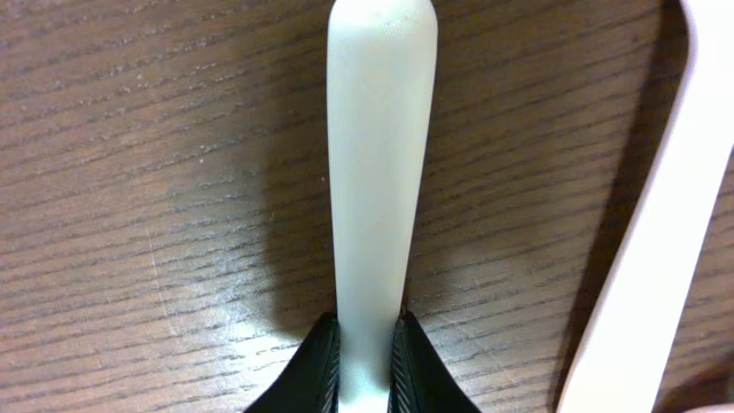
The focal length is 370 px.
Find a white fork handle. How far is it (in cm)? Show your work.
Location: (615, 374)
Endpoints: (638, 204), (707, 225)
Span in pixels = √((707 - 638)² + (225 - 204)²) = 72 px
Real span ≈ 1.7 cm
Distance from the camera = focal length × real span / span in pixels = 370 × 1.7 / 72 = 8.7 cm
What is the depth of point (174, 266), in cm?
9.5
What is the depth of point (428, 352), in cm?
7.0
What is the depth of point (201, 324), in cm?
9.9
